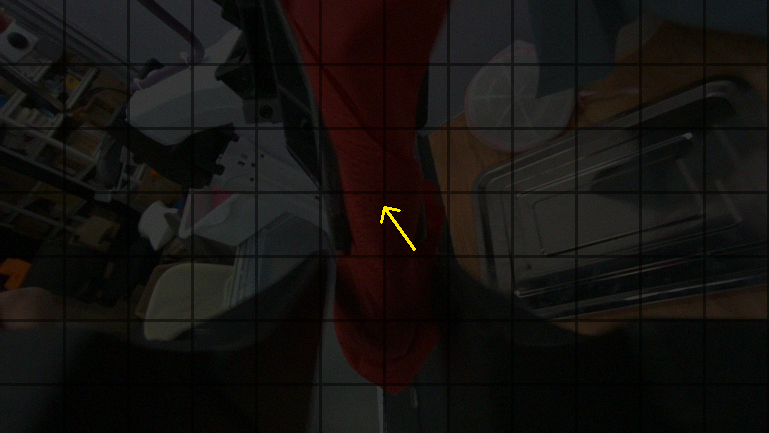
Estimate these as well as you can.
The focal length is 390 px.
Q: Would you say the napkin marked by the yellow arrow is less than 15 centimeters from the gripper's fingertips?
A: Yes.
